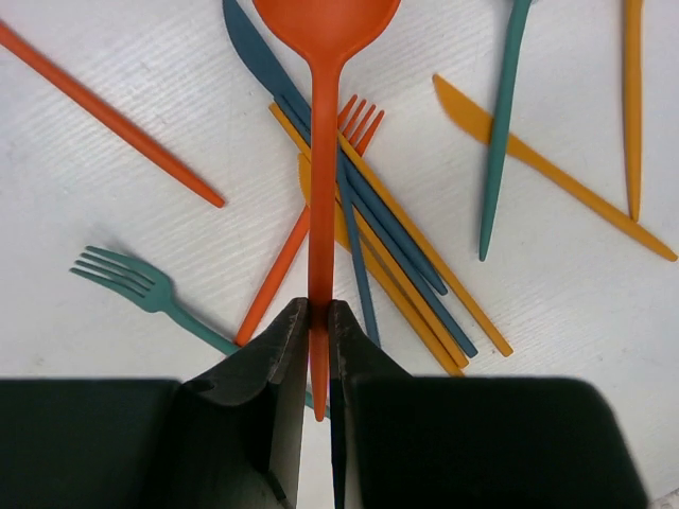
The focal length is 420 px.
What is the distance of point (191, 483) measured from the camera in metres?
0.045

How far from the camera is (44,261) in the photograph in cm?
21.3

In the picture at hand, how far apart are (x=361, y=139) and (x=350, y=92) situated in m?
0.023

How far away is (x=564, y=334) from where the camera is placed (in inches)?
10.37

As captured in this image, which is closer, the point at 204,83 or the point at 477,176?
the point at 204,83

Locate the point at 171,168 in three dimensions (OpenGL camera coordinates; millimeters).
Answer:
(-81, 46, -203)

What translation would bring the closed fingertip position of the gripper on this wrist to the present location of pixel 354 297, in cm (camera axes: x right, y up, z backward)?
(1.7, -0.4, -8.9)

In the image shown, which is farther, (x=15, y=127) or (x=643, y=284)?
(x=643, y=284)

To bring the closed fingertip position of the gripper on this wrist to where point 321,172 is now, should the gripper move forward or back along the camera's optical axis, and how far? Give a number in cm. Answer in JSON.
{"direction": "back", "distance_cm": 2.6}

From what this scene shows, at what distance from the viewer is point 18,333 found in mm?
222

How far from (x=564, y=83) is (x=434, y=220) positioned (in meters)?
0.098

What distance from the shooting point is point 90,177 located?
203mm

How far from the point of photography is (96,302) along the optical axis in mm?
222

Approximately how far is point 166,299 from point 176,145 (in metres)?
0.081

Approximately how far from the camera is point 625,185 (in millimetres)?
238

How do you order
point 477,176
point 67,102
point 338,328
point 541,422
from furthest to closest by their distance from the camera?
point 477,176 > point 67,102 > point 338,328 > point 541,422

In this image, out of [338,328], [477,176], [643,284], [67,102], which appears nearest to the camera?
[338,328]

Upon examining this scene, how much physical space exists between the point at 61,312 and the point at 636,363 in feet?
1.176

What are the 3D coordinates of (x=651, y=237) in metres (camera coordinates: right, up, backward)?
(0.190, 0.014, -0.246)

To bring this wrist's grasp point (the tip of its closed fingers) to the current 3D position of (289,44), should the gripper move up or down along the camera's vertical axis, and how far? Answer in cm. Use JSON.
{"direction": "up", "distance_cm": 7.6}

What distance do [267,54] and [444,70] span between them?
0.288 feet

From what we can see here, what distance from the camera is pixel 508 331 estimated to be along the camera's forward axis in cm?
25.8

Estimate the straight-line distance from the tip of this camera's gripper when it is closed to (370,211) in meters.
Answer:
0.087

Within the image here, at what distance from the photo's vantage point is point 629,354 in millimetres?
274

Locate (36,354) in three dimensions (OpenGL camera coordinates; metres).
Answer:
(-0.166, -0.052, -0.227)

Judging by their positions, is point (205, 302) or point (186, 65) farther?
point (205, 302)

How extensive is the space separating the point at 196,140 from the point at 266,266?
0.074 metres
